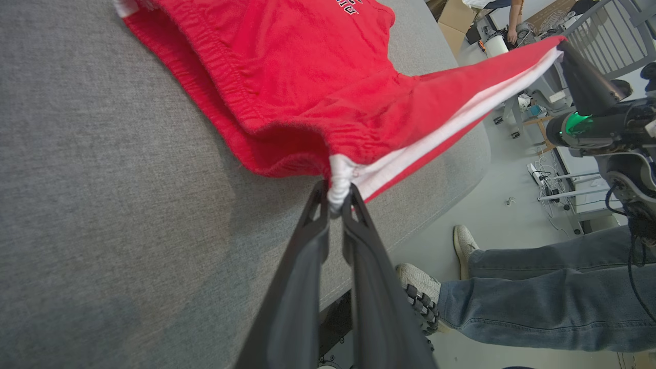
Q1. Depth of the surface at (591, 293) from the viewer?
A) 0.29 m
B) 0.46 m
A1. B) 0.46 m

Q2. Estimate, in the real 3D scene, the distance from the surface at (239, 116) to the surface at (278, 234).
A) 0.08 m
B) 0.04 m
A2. A) 0.08 m

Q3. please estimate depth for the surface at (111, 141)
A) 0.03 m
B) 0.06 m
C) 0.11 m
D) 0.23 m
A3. C) 0.11 m

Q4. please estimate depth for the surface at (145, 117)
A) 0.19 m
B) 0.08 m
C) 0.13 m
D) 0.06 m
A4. C) 0.13 m

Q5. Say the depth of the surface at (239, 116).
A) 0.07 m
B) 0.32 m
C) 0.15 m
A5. C) 0.15 m

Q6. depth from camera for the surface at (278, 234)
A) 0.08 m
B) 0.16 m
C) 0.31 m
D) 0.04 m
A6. B) 0.16 m

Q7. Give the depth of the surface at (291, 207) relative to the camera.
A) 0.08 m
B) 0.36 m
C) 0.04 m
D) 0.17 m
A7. D) 0.17 m

